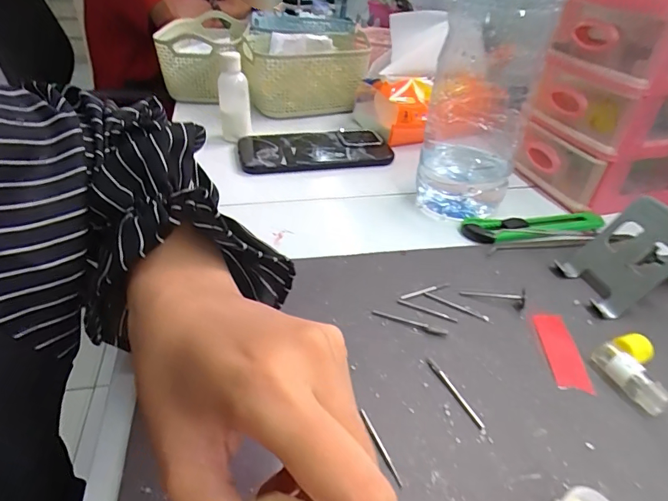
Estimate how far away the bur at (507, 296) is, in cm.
31.1
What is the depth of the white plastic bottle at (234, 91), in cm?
49.7
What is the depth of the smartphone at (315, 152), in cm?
49.8
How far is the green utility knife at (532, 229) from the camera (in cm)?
39.1
